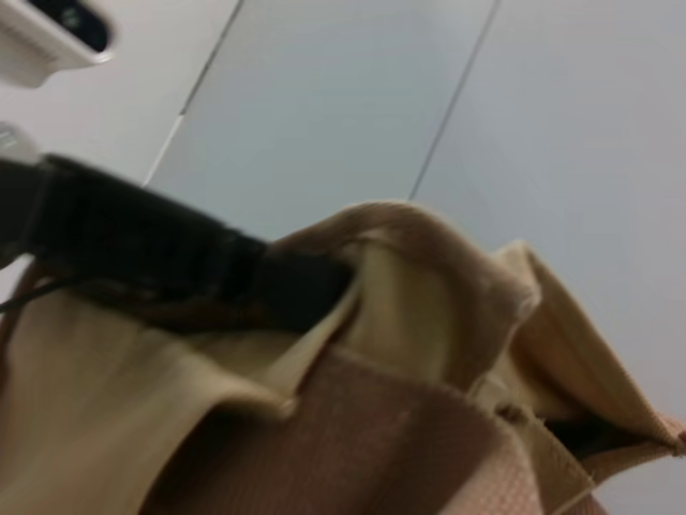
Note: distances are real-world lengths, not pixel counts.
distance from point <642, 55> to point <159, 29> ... 0.609 m
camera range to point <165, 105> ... 0.928 m
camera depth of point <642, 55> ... 0.613 m
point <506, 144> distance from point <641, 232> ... 0.159 m
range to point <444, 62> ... 0.720 m
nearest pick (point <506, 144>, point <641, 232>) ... point <641, 232>
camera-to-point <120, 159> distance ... 0.898 m
